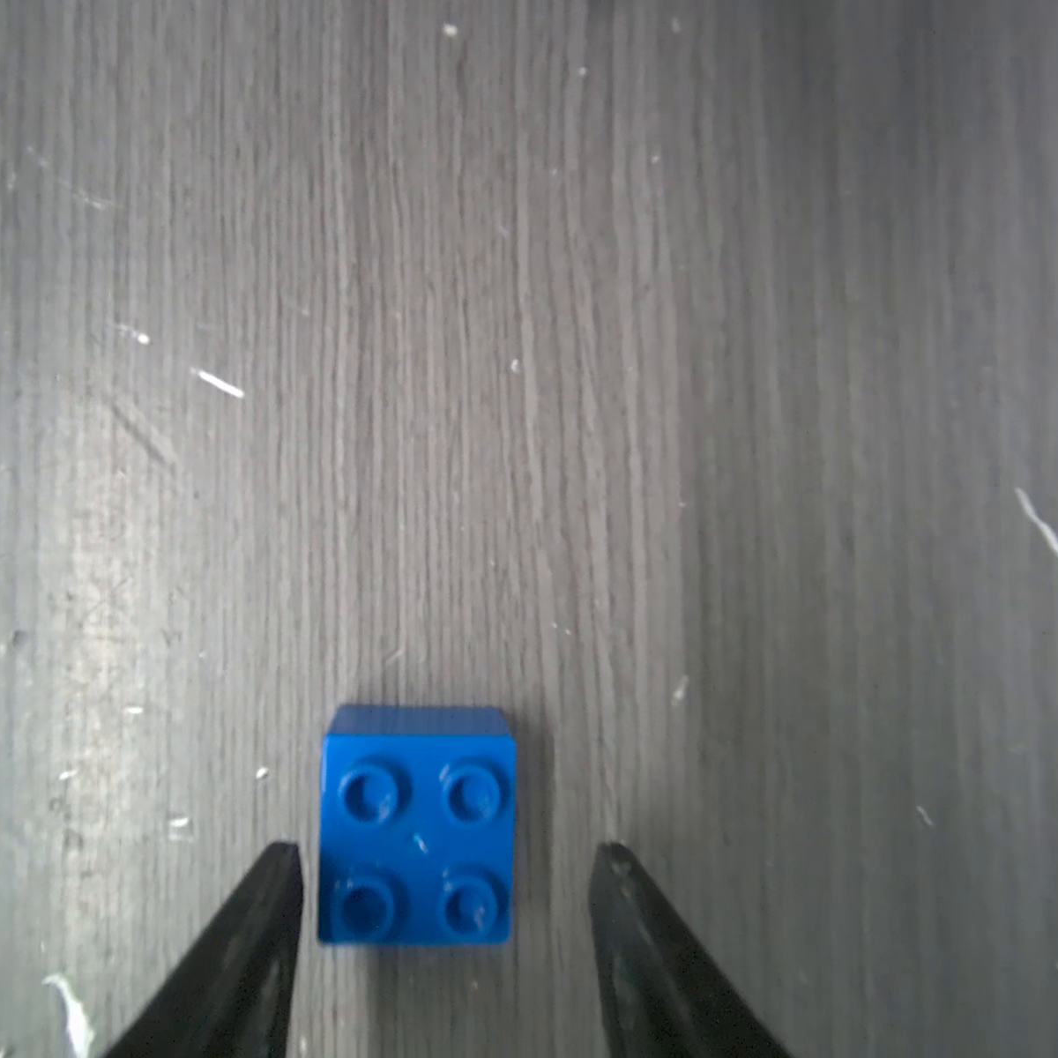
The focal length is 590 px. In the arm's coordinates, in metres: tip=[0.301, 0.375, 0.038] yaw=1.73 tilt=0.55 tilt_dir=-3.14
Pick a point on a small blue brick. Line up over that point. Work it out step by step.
Small blue brick: at (417, 823)
Where the gripper would land: (468, 871)
Error right in the picture ≈ -0.009 m
Error up in the picture ≈ 0.008 m
Picture right, in the arm's axes = (cos(yaw), sin(yaw)) = (cos(1.73), sin(1.73)) = (-0.159, 0.987)
Picture up, in the arm's axes = (-sin(yaw), cos(yaw)) = (-0.987, -0.159)
Move = error right × picture right + error up × picture up = -0.009 × (-0.159, 0.987) + 0.008 × (-0.987, -0.159) = (-0.006, -0.010) m
New position = tip + move = (0.301, 0.375) + (-0.006, -0.010) = (0.295, 0.365) m
Distance to move = √((-0.006)² + (-0.010)²) = 0.012 m
Already lined up (within 0.02 m)? 0.012 < 0.02, so yes
